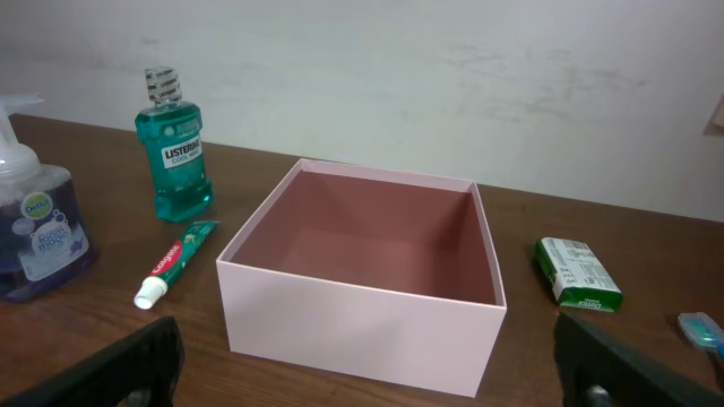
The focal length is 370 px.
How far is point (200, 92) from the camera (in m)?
0.657
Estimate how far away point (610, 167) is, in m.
0.554
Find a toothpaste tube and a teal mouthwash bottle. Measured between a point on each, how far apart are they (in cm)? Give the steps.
Toothpaste tube: at (166, 271), depth: about 34.4 cm
Teal mouthwash bottle: at (166, 122), depth: about 40.0 cm
Offset in the image plane: about 15.6 cm
Depth offset = 40.0 - 34.4 = 5.6 cm
Distance = sqrt(offset in the image plane^2 + depth offset^2) = sqrt(15.6^2 + 5.6^2) = 16.6 cm
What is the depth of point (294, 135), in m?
0.652
